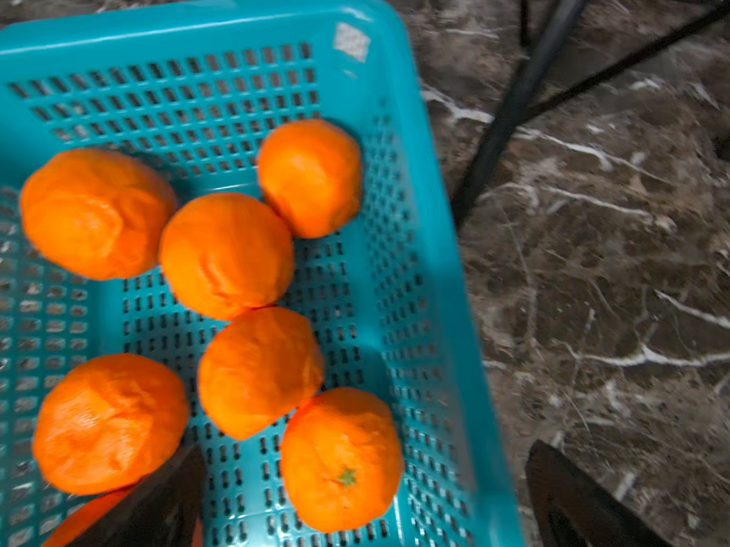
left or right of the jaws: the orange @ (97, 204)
left
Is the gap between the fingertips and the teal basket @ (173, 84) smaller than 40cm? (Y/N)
Y
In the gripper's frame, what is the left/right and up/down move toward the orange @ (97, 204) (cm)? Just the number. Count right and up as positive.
-15.0, 4.3
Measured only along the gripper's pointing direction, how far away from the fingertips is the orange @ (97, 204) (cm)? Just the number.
11.5
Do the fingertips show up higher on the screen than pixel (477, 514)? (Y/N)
Y
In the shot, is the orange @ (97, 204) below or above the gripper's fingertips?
above
